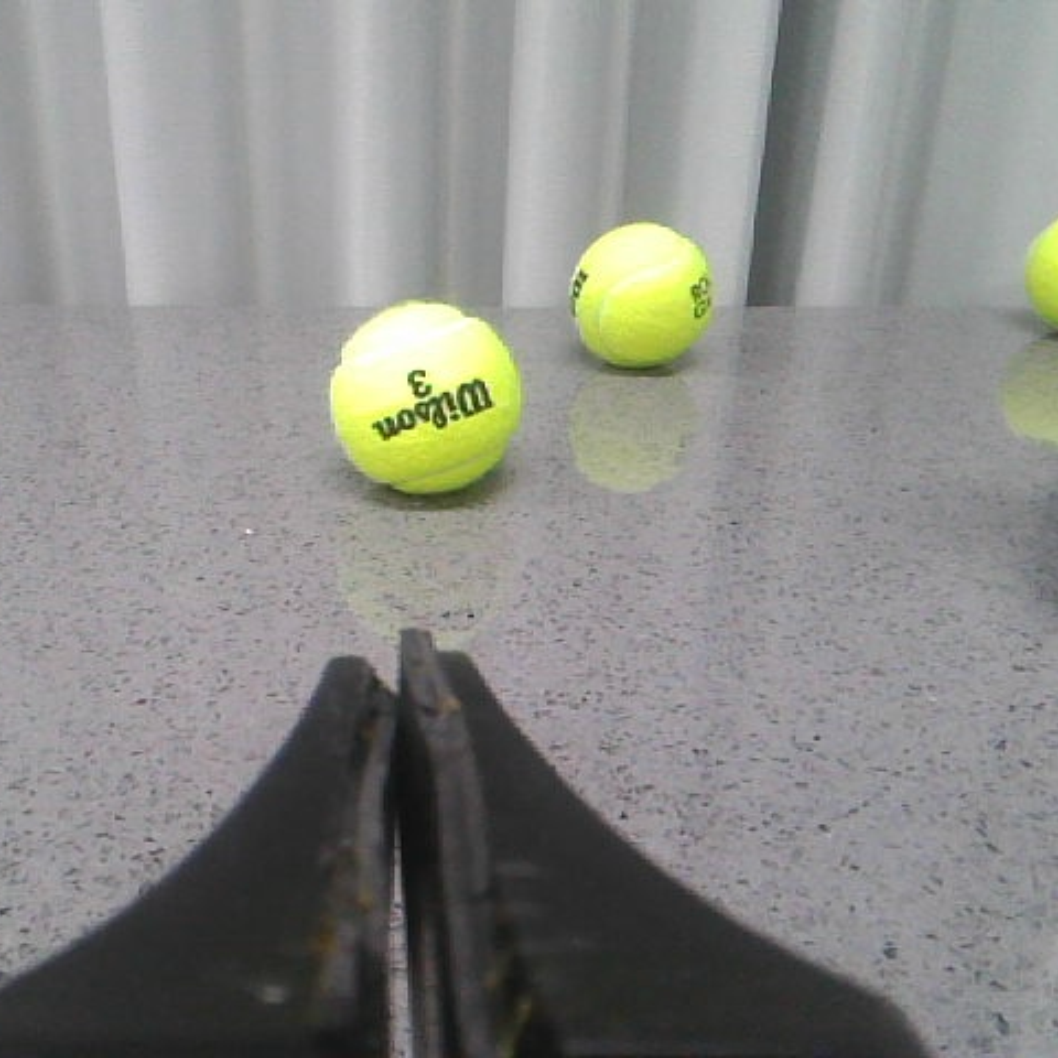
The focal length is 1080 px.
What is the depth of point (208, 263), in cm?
64.5
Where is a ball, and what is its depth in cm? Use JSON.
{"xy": [426, 386], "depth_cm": 35.5}
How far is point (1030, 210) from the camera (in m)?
0.63
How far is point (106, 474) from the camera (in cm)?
40.8
